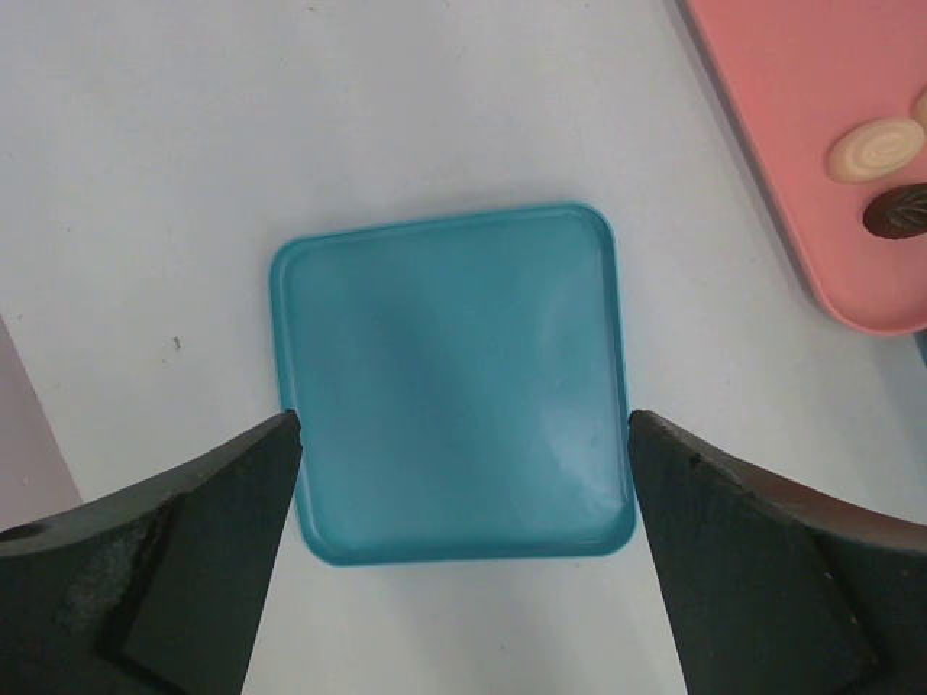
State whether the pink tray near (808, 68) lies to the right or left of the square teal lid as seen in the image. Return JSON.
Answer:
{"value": "right"}
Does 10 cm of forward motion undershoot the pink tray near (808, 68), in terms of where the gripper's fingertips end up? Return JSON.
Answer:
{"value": true}
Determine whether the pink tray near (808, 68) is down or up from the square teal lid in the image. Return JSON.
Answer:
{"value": "up"}
